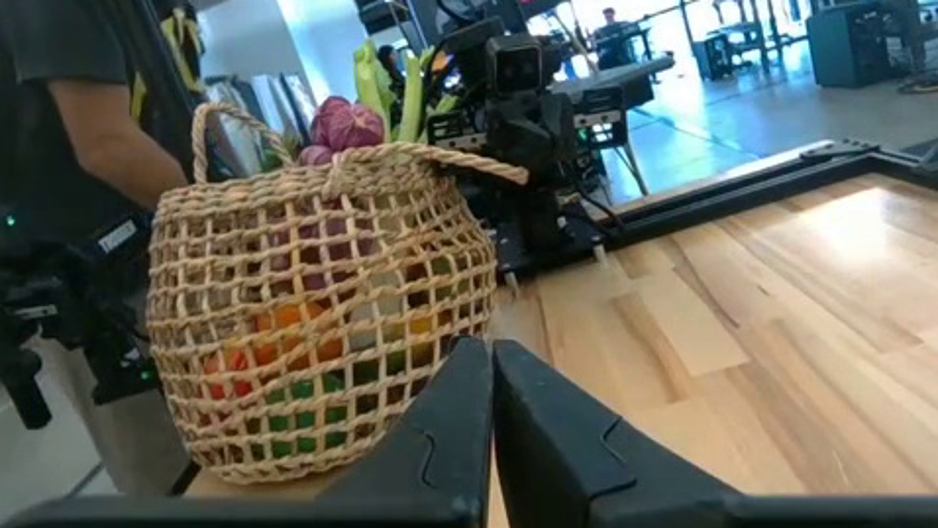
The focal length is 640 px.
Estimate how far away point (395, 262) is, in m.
0.477
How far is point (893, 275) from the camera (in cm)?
48.5
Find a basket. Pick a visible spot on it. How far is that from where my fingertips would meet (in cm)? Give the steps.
Where the fingertips would meet: pixel (495, 363), depth ≈ 10.9 cm
Basket: pixel (324, 265), depth ≈ 45.9 cm
Forward = object depth - fingertip depth = 45.9 - 10.9 = 35.0 cm
Right of the fingertips ≈ -8.9 cm
Down from the fingertips ≈ -1.0 cm
Distance = √(forward² + right² + down²) = √(35.0² + (-8.9)² + (-1.0)²) = 36.1 cm
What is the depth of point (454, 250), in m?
0.520
